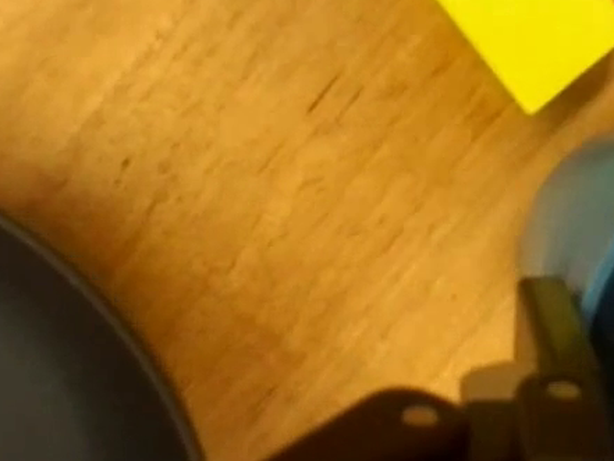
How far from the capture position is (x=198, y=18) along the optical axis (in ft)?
0.77

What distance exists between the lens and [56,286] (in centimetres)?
19.5

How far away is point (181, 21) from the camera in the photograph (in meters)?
0.24

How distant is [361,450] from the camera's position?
0.11 meters

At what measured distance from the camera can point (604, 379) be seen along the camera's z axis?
0.14 m

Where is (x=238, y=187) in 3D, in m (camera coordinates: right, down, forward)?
(-0.016, -0.010, 0.242)

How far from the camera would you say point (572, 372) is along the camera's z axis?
0.430 ft

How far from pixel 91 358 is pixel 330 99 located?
0.08 meters

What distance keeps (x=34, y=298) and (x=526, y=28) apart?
11.8 cm

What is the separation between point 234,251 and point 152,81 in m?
0.04

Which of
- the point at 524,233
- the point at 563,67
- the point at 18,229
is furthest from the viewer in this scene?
the point at 524,233

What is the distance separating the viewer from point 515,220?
241mm

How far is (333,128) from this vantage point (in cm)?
23.9

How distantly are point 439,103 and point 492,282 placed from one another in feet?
0.15

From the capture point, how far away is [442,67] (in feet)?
0.78

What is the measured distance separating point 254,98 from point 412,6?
4.2 centimetres

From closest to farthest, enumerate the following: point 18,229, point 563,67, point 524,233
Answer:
point 18,229, point 563,67, point 524,233

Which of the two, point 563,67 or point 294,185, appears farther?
point 294,185

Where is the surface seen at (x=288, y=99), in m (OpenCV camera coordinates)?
(-0.004, -0.030, 0.238)

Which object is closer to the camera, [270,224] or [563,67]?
[563,67]

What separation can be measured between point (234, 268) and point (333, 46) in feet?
0.19

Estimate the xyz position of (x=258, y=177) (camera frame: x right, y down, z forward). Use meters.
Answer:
(-0.011, -0.012, 0.241)

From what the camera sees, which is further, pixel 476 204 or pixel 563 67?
pixel 476 204
